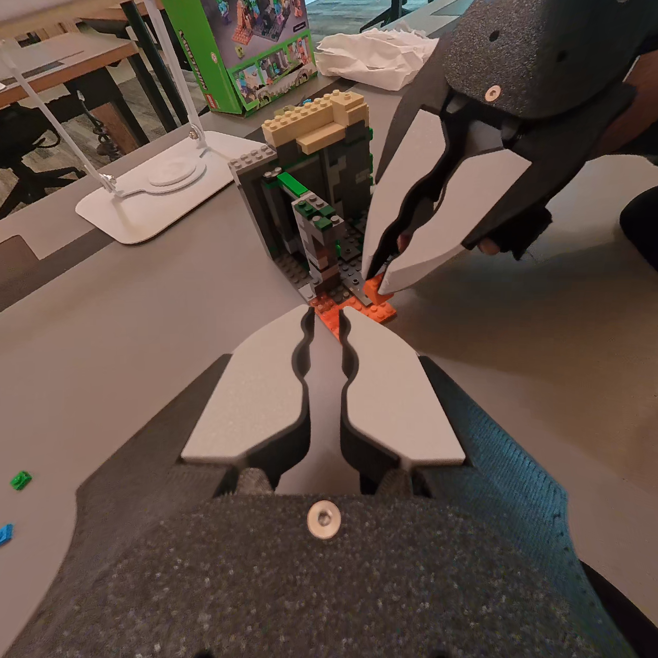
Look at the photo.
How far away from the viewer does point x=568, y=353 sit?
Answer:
around 175 millimetres
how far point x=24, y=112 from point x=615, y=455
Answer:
around 1882 millimetres
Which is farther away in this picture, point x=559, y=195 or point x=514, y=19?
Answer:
point x=559, y=195
